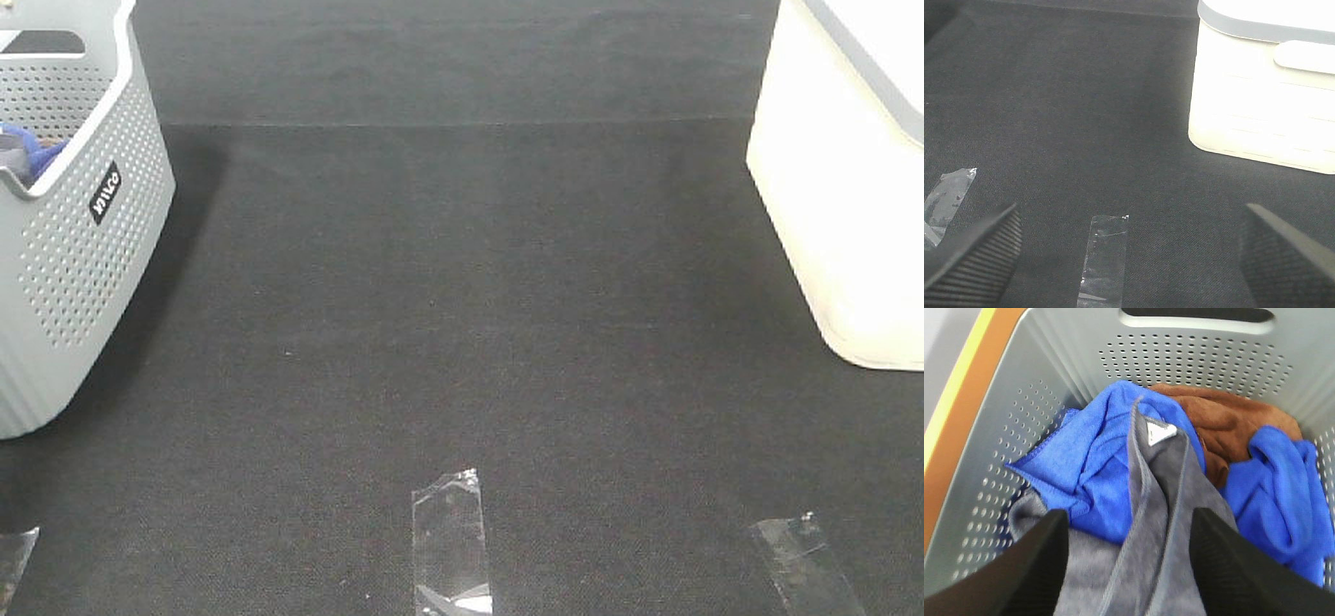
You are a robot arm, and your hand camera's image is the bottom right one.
hand lateral shift for the bright blue cloth located at (1097, 455) = left by 2.5 centimetres
TCP vertical move in camera frame for the grey perforated basket located at (1052, 365) = up
the grey perforated basket located at (1052, 365) left/right of gripper = left
required lateral move for the grey-lavender towel located at (1154, 519) = right
the brown cloth located at (1225, 423) lateral position vs fingertips = right by 9.9 centimetres
fingertips to the brown cloth located at (1225, 423) along approach axis = 19.9 centimetres
